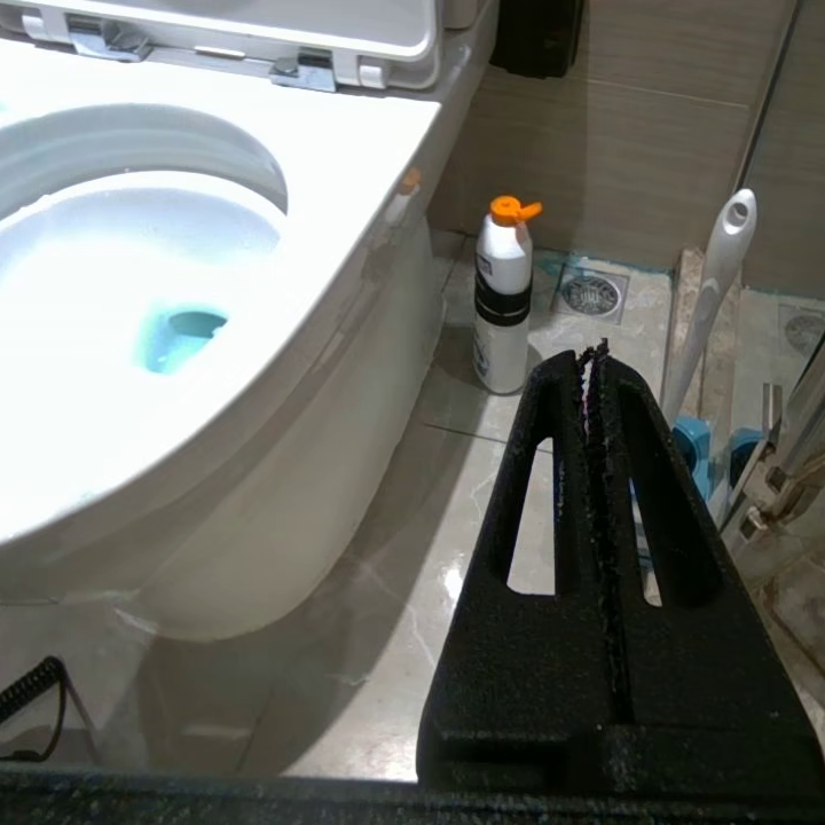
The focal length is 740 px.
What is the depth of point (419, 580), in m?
0.791
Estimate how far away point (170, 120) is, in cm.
60.6
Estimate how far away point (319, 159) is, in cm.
56.2
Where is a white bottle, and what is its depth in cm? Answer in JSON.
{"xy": [503, 244], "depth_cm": 77.2}
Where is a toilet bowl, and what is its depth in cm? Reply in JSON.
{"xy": [107, 279], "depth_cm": 65.9}
